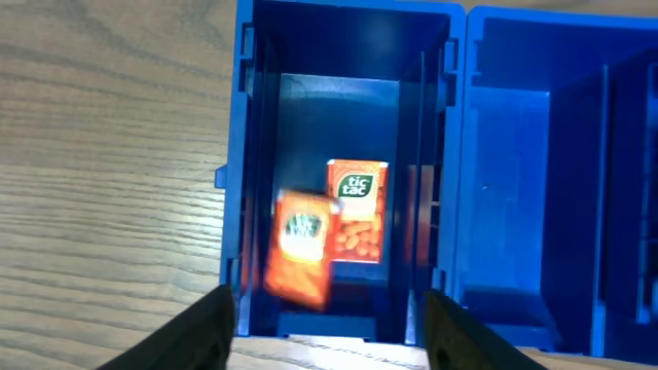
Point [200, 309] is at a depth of 8.1 centimeters.
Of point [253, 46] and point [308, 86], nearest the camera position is point [253, 46].
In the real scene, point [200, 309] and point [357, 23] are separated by 13.6 centimeters, point to point.
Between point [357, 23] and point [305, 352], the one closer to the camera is point [357, 23].
